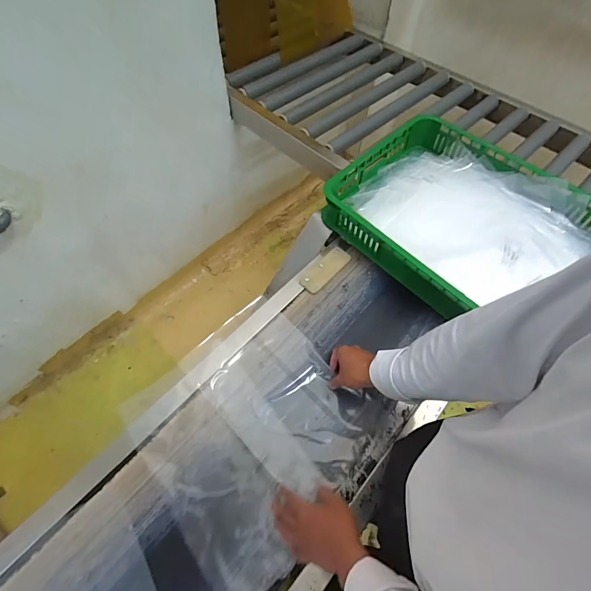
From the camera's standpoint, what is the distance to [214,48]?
990 mm

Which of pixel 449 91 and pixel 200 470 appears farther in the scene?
pixel 449 91

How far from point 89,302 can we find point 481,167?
130.7 cm

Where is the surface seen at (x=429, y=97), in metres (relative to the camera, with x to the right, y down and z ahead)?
(0.436, -0.643, 1.115)

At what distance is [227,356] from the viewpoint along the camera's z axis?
2.252ft

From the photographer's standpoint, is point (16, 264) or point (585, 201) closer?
point (585, 201)

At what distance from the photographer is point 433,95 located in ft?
3.66

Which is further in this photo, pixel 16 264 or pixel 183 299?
pixel 183 299

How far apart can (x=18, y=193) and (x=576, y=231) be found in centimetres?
128.4

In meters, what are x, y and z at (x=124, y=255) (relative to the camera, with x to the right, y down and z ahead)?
(-0.628, -0.148, 1.264)

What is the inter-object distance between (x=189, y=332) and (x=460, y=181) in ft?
3.81

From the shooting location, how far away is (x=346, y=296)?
0.77 meters

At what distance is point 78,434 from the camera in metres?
1.22

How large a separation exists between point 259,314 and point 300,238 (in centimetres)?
25.0

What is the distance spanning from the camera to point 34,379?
1259 millimetres

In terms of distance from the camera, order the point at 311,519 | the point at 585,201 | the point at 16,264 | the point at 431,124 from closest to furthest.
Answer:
the point at 311,519 < the point at 585,201 < the point at 431,124 < the point at 16,264

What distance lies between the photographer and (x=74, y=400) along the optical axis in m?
1.26

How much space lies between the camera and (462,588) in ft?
0.91

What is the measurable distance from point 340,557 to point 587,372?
379 millimetres

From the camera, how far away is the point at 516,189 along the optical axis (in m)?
0.82

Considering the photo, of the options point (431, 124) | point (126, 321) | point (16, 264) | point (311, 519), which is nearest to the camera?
point (311, 519)

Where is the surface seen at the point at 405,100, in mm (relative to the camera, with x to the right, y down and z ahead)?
(350, -620, 1091)

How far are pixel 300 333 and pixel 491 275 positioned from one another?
418mm
